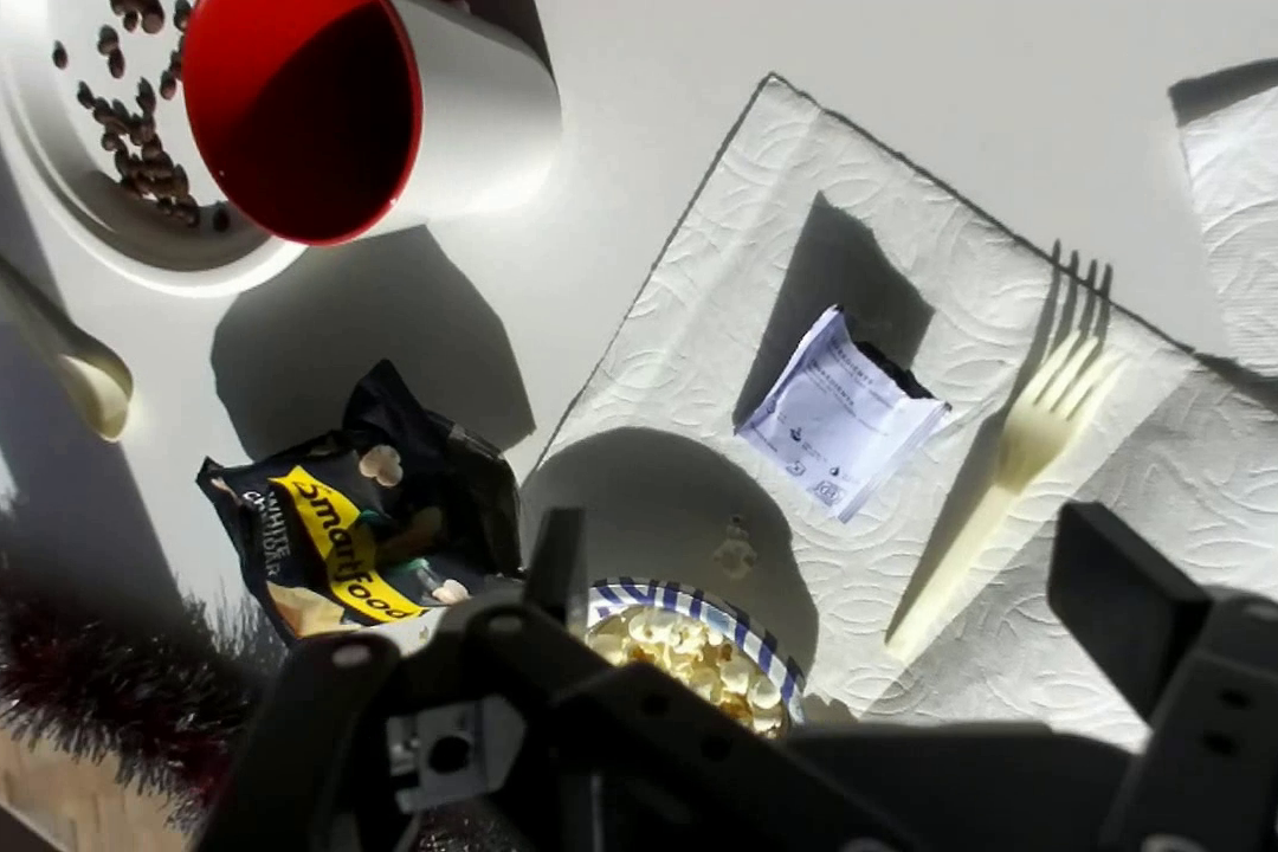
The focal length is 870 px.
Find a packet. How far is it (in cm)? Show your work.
Position in the image: (844, 414)
Edge pixels: (784, 369), (898, 469)
Span in the image = √((898 - 784)² + (469 - 369)²) = 152 px
Actual span ≈ 6.0 cm
Distance from the camera = focal length × actual span / span in the image = 870 × 6.0 / 152 = 34.3 cm
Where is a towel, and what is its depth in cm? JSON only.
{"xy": [715, 284], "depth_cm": 36.5}
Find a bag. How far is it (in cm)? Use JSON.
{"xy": [369, 531], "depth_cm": 40.0}
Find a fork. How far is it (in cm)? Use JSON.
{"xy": [1021, 468], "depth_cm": 34.0}
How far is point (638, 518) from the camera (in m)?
0.408
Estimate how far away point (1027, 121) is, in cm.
31.0
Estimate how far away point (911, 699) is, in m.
0.384
